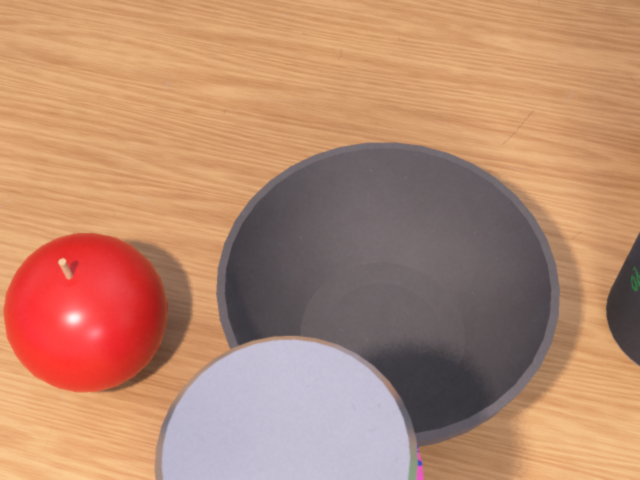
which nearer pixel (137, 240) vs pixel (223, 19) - Pixel (137, 240).
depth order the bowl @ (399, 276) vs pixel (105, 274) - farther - The bowl @ (399, 276).
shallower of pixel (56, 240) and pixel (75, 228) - Pixel (56, 240).
